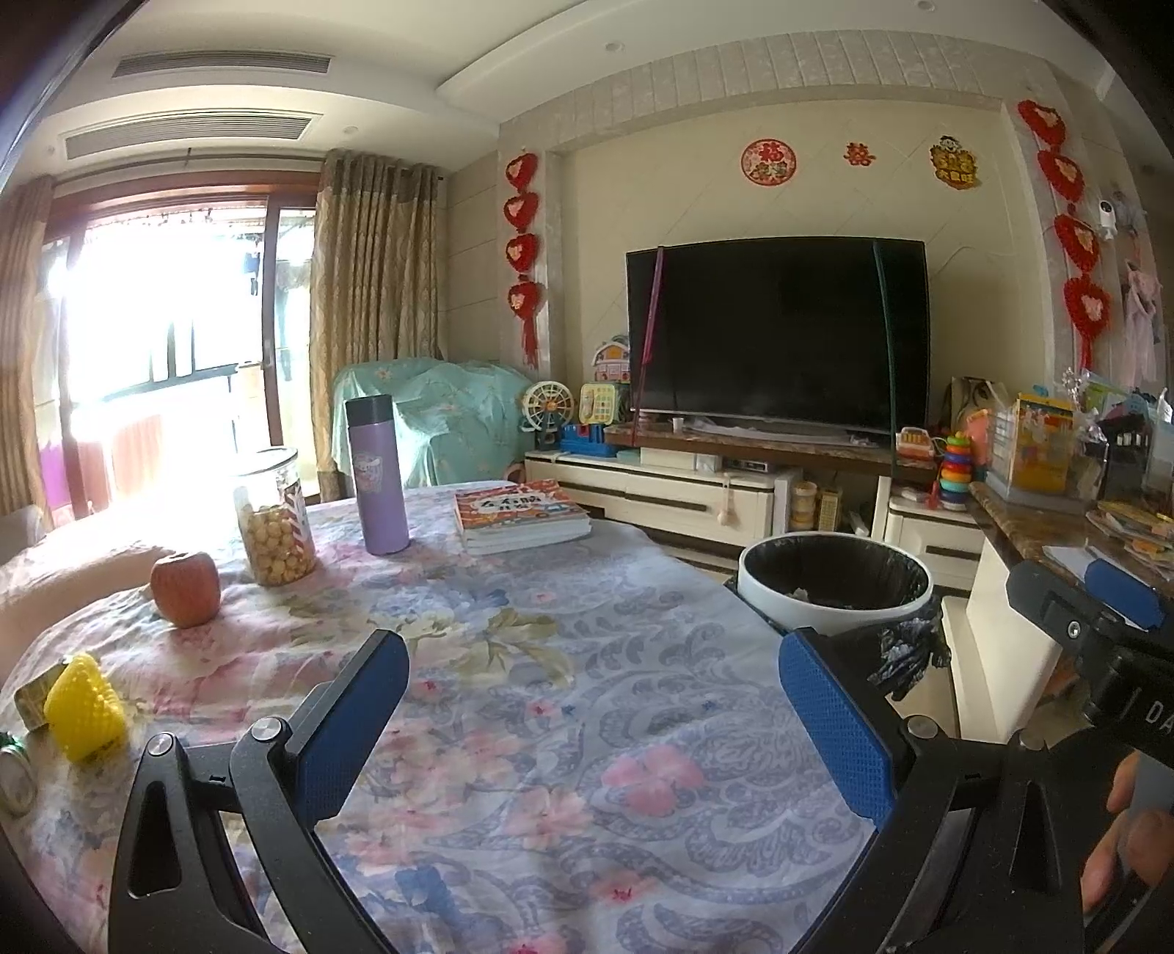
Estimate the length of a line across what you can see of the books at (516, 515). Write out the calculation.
Physical size ≈ 15.0 cm
Opposite edges: (457, 525), (580, 506)
Apparent size = sqrt((580 - 457)^2 + (525 - 506)^2) = 124 px
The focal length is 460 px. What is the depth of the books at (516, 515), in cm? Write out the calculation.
Depth = focal length * physical size / apparent size = 460 * 15.0 / 124 = 55.6 cm
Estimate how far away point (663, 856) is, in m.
0.157
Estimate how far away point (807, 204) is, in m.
1.376
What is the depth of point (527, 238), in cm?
190.7
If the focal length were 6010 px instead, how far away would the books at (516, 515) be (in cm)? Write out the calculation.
Depth = focal length * physical size / apparent size = 6010 * 15.0 / 124 = 727.0 cm
